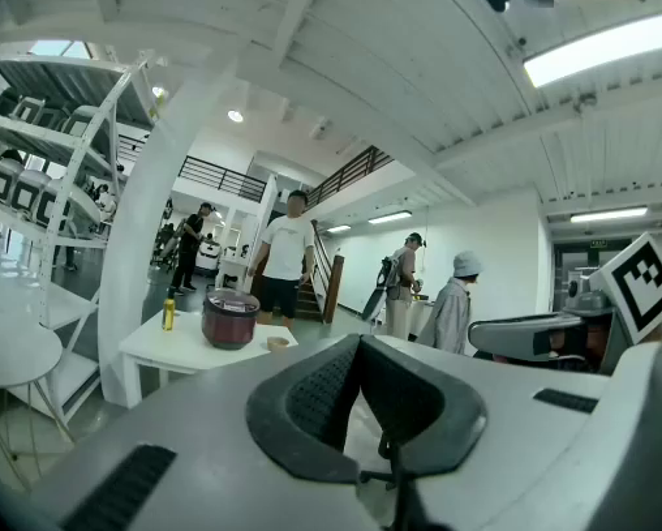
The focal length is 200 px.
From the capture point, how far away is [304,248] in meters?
2.022

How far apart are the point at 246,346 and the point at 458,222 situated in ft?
11.091

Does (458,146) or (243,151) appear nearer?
(458,146)

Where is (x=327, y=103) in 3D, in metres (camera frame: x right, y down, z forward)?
(-0.067, -1.452, 1.437)

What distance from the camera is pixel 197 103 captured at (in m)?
0.960

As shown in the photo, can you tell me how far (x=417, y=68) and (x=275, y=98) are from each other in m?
6.236

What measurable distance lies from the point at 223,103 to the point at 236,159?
2.145 meters

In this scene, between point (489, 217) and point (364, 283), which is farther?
point (364, 283)

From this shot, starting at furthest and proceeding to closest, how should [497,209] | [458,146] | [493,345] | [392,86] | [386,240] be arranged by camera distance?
[386,240] > [497,209] > [458,146] > [392,86] > [493,345]

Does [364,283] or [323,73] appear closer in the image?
[323,73]

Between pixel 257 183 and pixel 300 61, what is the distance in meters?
6.147

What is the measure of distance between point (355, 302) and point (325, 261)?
1.462 metres

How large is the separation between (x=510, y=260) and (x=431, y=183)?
1.640 metres

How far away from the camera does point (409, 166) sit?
81.37 inches

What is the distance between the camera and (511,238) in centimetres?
203.7

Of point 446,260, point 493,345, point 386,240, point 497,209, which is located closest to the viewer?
point 493,345

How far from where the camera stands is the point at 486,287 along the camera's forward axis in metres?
2.296

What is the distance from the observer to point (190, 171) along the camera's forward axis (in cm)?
556.8

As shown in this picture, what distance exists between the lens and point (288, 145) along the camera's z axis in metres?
6.657

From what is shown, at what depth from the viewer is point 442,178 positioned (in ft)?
6.880

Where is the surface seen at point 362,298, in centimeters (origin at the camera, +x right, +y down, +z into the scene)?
(77.5, 81.5, 480.4)

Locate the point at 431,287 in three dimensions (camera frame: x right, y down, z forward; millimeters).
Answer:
(1730, 416, 3139)

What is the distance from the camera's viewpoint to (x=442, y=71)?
95.3 cm
